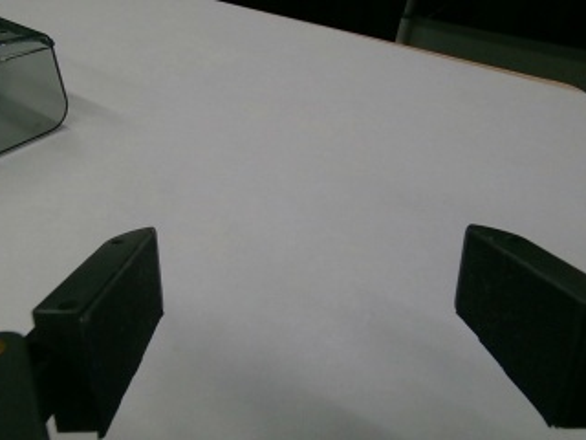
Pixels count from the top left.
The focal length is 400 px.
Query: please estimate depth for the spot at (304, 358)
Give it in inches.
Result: 5.5 inches
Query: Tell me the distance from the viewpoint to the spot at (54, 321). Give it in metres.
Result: 0.059 metres
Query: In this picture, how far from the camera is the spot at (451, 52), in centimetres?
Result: 161.1 centimetres
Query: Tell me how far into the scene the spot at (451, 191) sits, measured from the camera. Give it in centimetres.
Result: 22.0 centimetres
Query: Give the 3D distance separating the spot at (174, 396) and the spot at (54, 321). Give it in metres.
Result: 0.077 metres
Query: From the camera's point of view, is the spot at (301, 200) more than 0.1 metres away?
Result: yes
